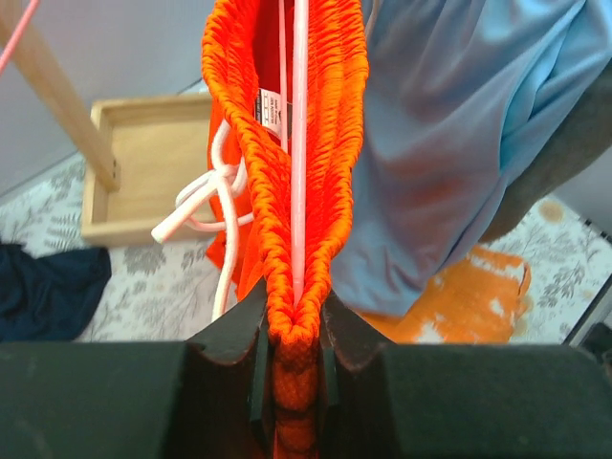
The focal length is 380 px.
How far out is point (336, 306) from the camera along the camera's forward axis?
10.3 cm

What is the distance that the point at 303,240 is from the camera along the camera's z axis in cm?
12.0

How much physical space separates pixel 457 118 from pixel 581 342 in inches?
16.95

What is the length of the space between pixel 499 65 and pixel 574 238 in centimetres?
46.7

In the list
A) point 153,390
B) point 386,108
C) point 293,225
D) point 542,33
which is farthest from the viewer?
point 386,108

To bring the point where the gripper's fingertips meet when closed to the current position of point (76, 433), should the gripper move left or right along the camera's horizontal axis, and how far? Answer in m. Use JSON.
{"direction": "left", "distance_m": 0.016}

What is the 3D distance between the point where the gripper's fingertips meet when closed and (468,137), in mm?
219

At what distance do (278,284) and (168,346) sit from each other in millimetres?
73

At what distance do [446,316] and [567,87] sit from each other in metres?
0.332

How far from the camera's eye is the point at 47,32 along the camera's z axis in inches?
19.06

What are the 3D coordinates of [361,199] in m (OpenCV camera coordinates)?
(0.090, -0.047, 0.531)

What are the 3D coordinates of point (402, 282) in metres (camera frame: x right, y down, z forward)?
(0.127, 0.061, 0.460)

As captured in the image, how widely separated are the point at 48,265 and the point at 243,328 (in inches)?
20.76

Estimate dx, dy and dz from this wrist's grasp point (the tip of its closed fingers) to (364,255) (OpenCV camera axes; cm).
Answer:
(9.1, 1.3, 36.1)

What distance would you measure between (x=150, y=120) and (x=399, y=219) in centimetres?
43.9

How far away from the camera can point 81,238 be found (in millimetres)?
543

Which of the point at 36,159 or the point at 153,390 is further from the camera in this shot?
the point at 36,159

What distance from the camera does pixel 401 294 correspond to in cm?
45.7

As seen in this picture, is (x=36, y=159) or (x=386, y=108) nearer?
(x=386, y=108)

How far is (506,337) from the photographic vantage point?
484mm

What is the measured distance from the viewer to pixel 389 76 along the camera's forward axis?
0.421 meters

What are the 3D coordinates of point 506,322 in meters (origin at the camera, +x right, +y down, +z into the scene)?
(0.272, 0.117, 0.486)

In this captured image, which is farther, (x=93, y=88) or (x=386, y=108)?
(x=93, y=88)

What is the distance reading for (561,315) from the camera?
54.0 centimetres

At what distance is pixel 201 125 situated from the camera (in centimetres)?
63.4

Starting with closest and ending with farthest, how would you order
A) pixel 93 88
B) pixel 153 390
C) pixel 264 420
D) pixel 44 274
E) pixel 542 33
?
pixel 153 390
pixel 264 420
pixel 542 33
pixel 44 274
pixel 93 88

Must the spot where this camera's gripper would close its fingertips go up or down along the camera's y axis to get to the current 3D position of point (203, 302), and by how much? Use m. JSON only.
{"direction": "down", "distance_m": 0.078}
